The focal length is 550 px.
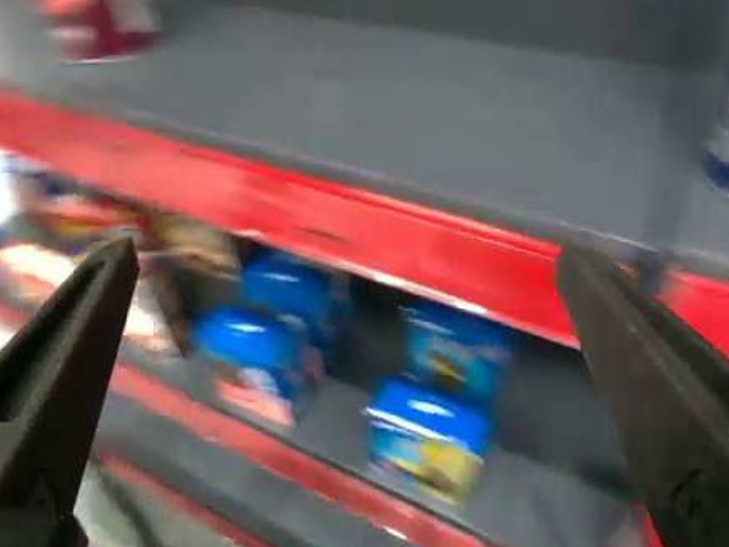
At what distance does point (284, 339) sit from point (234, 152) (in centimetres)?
27.1

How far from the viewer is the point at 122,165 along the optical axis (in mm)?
315

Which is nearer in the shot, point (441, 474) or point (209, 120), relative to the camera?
point (209, 120)

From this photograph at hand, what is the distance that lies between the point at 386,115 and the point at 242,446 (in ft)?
1.428

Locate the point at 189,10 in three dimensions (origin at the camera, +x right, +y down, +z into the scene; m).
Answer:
(-0.131, -0.197, 0.397)

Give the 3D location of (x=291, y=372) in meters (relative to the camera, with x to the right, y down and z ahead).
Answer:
(-0.075, 0.100, 0.548)

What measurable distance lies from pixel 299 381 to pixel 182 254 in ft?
0.888

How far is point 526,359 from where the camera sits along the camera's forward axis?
2.084ft

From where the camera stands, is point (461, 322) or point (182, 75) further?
point (461, 322)

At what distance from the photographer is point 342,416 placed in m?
0.601

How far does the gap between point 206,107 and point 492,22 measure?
18.5 centimetres

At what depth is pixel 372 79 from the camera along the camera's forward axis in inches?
12.56

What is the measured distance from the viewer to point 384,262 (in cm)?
27.0

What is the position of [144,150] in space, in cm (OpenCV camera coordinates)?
(-12.6, -7.1, 30.3)

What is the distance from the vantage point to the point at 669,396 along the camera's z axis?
0.291 ft

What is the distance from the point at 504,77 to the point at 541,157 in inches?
2.80

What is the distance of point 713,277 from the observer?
8.27 inches

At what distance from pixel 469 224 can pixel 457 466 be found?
1.004ft

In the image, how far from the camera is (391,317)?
671 mm

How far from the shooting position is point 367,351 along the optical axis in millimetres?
645

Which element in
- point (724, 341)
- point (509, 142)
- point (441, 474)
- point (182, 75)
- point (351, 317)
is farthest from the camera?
point (351, 317)

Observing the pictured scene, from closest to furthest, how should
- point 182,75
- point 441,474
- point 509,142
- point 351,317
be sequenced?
point 509,142 < point 182,75 < point 441,474 < point 351,317
